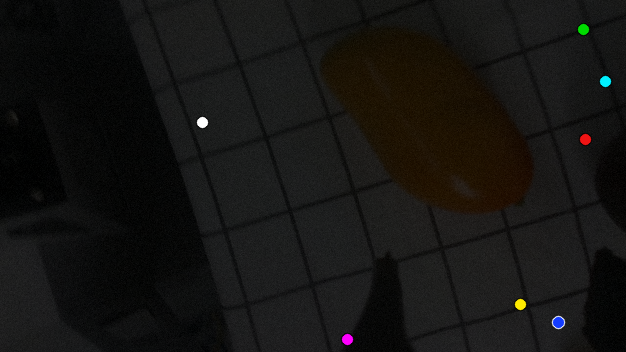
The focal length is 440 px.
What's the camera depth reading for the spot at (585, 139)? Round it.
Roughly 0.27 m.
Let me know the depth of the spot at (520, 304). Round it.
0.27 m, roughly.
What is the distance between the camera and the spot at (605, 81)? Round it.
Maybe 0.27 m.
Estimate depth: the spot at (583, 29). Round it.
I'd say 0.26 m.
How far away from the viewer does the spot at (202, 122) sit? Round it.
0.27 m, roughly.
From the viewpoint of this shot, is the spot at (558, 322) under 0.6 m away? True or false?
True.
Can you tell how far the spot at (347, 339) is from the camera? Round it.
That's 0.27 m.
